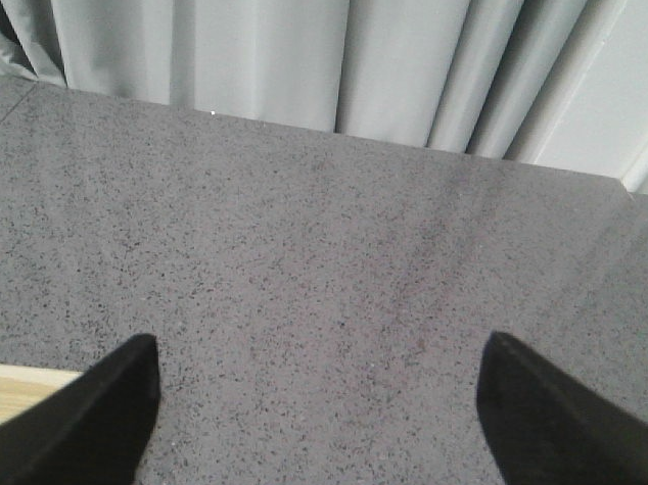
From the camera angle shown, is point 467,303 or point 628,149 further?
point 628,149

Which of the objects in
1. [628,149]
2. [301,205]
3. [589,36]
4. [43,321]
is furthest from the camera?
[628,149]

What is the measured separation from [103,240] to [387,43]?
0.337m

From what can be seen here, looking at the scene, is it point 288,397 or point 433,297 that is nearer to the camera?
point 288,397

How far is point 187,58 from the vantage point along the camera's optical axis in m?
0.550

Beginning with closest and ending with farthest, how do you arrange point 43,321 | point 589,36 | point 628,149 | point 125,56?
1. point 43,321
2. point 589,36
3. point 125,56
4. point 628,149

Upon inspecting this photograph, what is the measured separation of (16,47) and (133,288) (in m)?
0.329

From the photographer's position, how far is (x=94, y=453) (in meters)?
0.086

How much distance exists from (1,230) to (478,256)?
0.400 m

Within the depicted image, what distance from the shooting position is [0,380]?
288 millimetres

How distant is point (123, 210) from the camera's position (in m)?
0.429

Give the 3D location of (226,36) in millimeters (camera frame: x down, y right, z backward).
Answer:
(-218, -103, -527)

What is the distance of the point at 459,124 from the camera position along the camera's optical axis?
1.862 feet

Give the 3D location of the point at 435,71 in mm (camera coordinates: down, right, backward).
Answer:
(-179, 118, -523)

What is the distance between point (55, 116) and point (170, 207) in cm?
17.7

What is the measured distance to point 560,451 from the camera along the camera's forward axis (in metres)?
0.085

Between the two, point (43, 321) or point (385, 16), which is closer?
point (43, 321)

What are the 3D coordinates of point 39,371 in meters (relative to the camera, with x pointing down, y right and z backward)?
(0.075, -0.165, -0.297)

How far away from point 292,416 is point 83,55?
0.430 m

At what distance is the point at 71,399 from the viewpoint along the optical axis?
3.34 inches

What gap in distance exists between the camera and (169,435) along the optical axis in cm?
30.2

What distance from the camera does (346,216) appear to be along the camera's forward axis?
0.473 m

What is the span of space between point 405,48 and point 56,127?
1.173 feet
